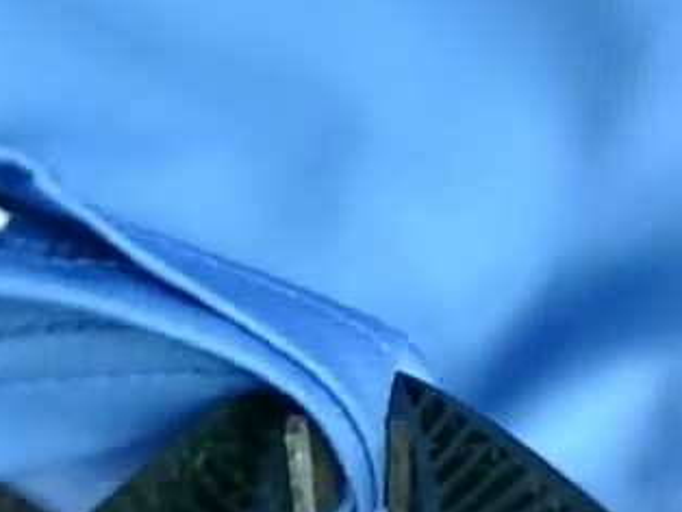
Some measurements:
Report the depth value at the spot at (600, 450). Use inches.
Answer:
6.1 inches
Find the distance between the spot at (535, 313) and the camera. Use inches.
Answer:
6.1 inches
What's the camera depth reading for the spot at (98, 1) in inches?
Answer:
5.7 inches
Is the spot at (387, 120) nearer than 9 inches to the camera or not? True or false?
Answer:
true
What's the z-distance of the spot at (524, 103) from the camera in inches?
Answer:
5.9 inches
